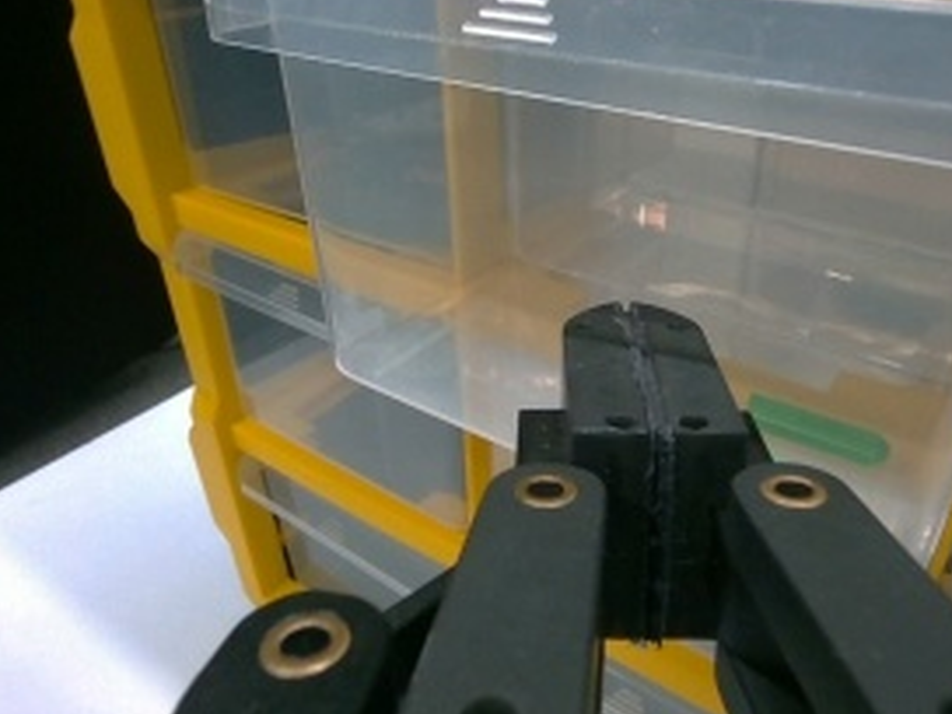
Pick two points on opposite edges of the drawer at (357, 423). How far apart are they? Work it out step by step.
Physical size ≈ 12.9 cm
Endpoints: (179, 245), (456, 522)
Size in the image = sqrt((456 - 179)^2 + (522 - 245)^2) = 392 px
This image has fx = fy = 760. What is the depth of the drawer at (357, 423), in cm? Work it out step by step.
Depth = focal length * physical size / size in the image = 760 * 12.9 / 392 = 25.0 cm
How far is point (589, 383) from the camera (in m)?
0.096
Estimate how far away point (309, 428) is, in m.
0.273
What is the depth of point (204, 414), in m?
0.292
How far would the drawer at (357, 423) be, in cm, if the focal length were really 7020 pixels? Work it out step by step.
Depth = focal length * physical size / size in the image = 7020 * 12.9 / 392 = 231.0 cm
